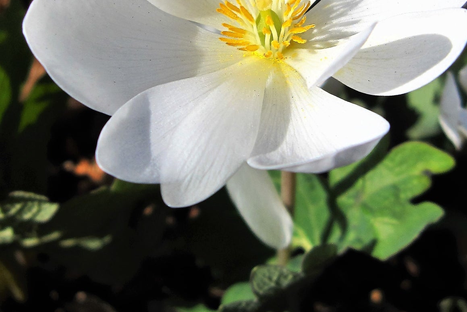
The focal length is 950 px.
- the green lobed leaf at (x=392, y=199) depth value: 127 millimetres
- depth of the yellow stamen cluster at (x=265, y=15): 116 millimetres
